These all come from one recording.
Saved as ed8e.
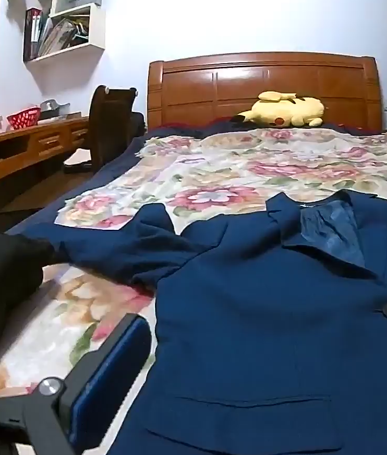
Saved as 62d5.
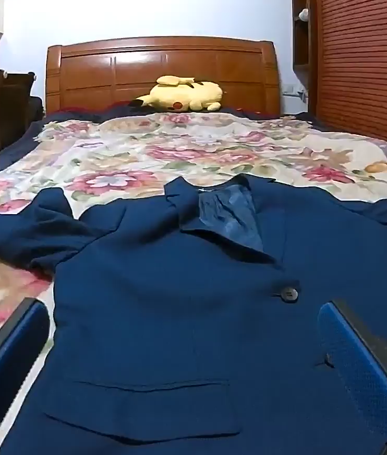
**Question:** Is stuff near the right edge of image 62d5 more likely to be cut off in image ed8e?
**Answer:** yes

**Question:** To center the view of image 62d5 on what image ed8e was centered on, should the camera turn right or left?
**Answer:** left

